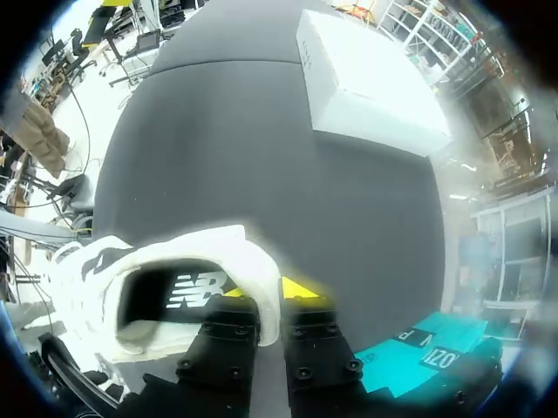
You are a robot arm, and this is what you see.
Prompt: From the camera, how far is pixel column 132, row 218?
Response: 21.8 centimeters

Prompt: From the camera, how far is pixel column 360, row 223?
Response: 25.6 centimeters

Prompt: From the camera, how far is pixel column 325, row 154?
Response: 26.9 centimeters

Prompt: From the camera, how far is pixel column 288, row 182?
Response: 25.3 centimeters

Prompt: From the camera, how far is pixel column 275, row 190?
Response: 24.9 centimeters

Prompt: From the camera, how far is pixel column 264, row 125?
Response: 26.6 centimeters

